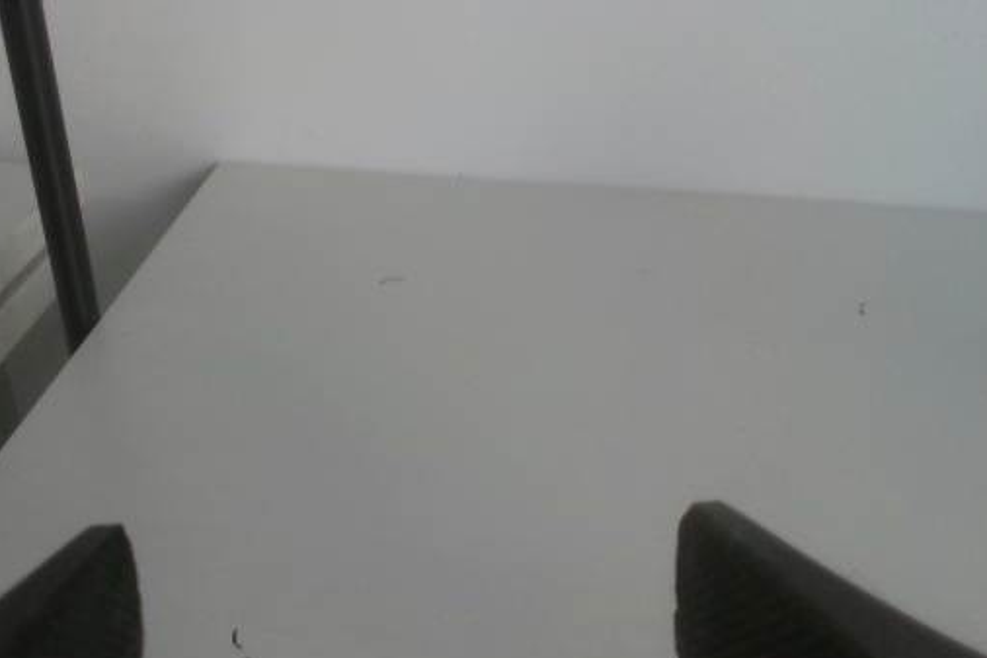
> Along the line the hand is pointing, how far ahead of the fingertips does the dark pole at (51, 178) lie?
The dark pole at (51, 178): 305 millimetres.
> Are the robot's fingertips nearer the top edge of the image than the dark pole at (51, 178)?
No.
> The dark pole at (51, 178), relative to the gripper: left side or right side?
My answer: left.
